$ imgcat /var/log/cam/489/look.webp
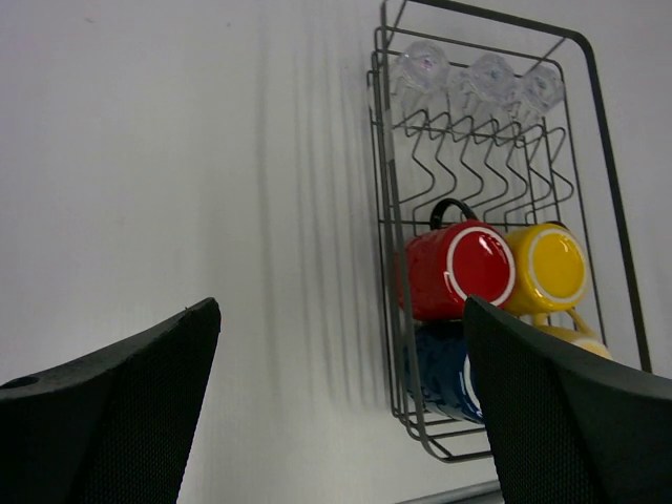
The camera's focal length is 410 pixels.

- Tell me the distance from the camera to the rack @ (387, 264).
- 16.9 in
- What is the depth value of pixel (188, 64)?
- 15.9 in
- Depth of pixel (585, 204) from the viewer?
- 21.6 in
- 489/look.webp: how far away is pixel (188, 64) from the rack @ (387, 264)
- 11.2 in
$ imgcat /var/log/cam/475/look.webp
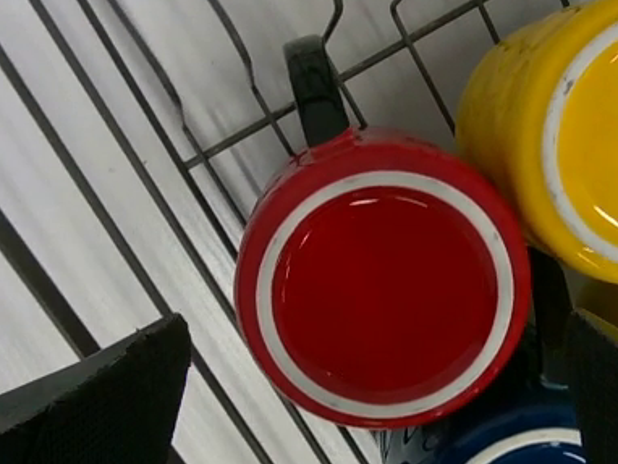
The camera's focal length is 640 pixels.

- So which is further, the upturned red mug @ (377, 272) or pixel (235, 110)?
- Pixel (235, 110)
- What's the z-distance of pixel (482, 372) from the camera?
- 6.8 in
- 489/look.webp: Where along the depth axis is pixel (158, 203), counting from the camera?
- 14.7 in
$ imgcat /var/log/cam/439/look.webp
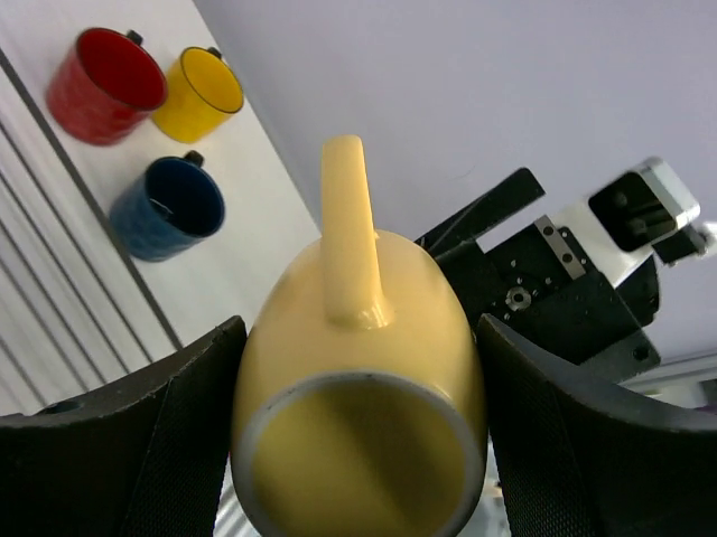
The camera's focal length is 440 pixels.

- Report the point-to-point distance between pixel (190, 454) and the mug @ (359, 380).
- 1.6 in
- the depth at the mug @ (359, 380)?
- 3.6 in
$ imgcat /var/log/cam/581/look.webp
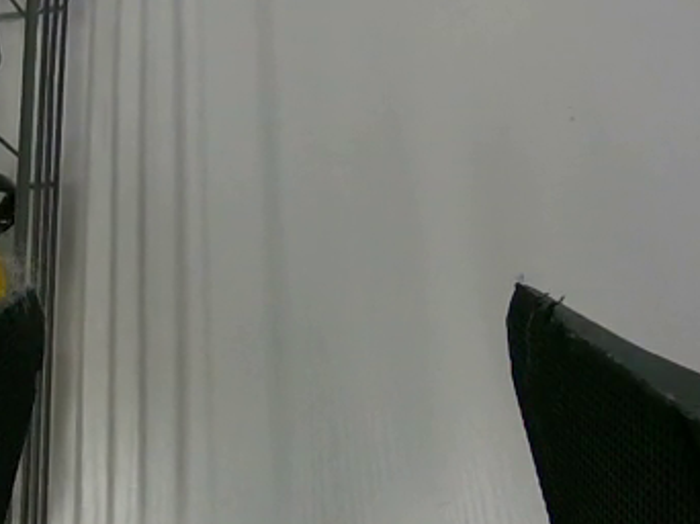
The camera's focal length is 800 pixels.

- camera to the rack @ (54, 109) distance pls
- 17.6 in
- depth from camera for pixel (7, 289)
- 15.5 in
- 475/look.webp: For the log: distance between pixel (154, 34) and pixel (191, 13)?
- 0.7 in
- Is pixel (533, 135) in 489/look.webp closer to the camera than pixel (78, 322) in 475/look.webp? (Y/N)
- N
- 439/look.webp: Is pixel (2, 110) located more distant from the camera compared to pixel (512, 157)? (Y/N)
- N
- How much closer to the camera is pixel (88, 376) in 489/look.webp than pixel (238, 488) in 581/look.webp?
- 12.8 in
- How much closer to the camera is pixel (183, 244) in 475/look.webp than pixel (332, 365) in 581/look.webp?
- 5.3 in
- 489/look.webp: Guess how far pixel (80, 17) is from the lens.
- 14.9 in
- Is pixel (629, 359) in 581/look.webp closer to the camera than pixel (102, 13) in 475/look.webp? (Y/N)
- Y
